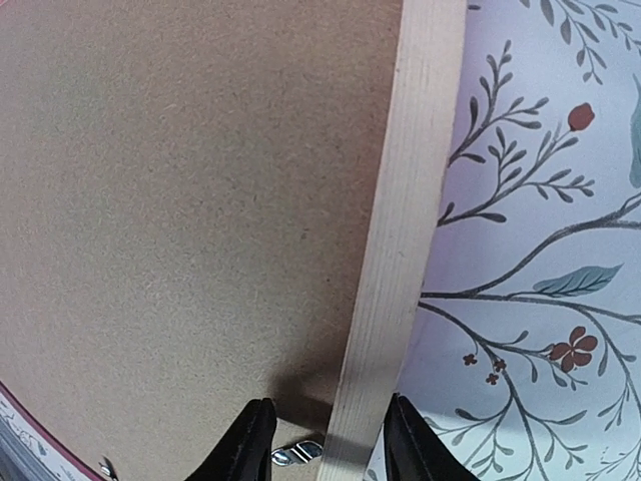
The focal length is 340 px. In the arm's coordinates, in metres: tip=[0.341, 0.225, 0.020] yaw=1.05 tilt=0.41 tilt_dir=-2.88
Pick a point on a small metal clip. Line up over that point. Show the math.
Small metal clip: pixel (303, 451)
Going straight down, the gripper lands at: (327, 413)
Error right in the image ~ -0.011 m
Error up in the image ~ -0.026 m
Image right, in the arm's axes = (cos(yaw), sin(yaw)) = (cos(1.05), sin(1.05)) = (0.498, 0.867)
Image up, in the arm's axes = (-sin(yaw), cos(yaw)) = (-0.867, 0.498)
Move = error right * image right + error up * image up = -0.011 * (0.498, 0.867) + (-0.026) * (-0.867, 0.498) = (0.017, -0.022) m
Target = tip + move = (0.341, 0.225) + (0.017, -0.022) = (0.358, 0.203) m
Distance to move = sqrt(0.017**2 + (-0.022)**2) = 0.028 m
Lined up already (within 0.02 m)? 0.028 >= 0.02, so no
